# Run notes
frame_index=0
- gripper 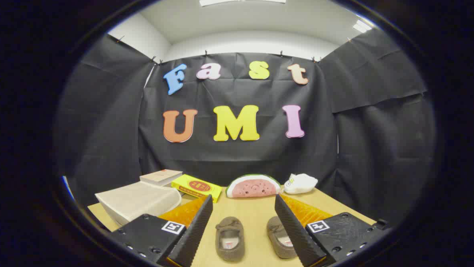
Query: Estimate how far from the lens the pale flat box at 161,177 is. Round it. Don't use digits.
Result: Sixty-three centimetres
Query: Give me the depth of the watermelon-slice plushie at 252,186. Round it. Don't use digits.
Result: Sixty-two centimetres
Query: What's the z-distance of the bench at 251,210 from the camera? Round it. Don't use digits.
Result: Forty-eight centimetres
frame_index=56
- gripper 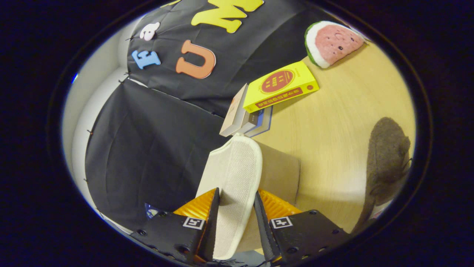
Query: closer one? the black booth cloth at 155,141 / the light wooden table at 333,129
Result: The light wooden table
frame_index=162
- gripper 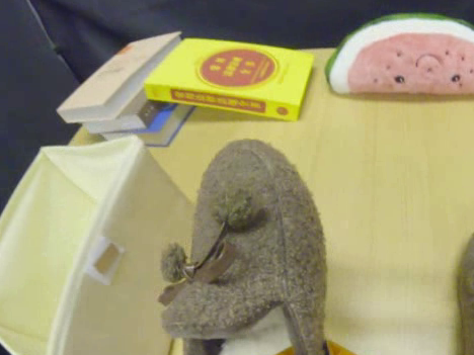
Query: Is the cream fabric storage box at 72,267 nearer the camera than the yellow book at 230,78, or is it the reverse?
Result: The cream fabric storage box
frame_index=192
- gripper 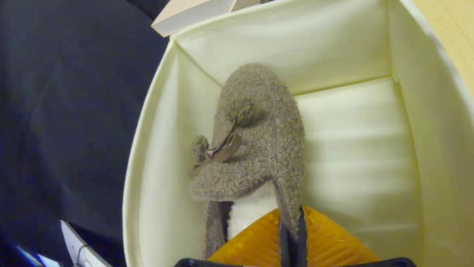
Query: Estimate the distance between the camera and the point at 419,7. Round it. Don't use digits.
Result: Twenty-two centimetres
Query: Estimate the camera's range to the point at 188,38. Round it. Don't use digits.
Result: Eighteen centimetres
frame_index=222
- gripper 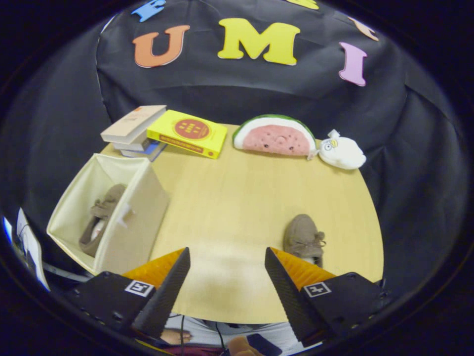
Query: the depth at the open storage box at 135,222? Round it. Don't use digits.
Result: Twenty-three centimetres
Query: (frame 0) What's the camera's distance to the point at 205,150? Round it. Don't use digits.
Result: Ninety-eight centimetres
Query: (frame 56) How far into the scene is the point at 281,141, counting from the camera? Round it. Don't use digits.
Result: Thirty-three centimetres
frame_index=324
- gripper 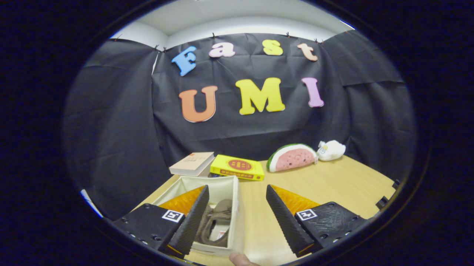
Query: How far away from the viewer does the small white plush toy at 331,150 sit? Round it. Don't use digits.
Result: Fifty-seven centimetres
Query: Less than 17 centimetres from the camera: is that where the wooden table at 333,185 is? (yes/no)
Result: No
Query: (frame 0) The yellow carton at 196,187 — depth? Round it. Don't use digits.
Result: Sixty-one centimetres
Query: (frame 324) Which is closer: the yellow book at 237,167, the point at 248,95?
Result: The yellow book at 237,167
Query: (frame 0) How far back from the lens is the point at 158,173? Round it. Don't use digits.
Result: Seventy centimetres
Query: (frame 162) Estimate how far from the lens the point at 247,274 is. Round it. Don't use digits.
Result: Fourteen centimetres
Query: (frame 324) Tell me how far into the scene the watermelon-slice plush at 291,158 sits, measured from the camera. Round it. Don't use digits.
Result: Fifty-eight centimetres
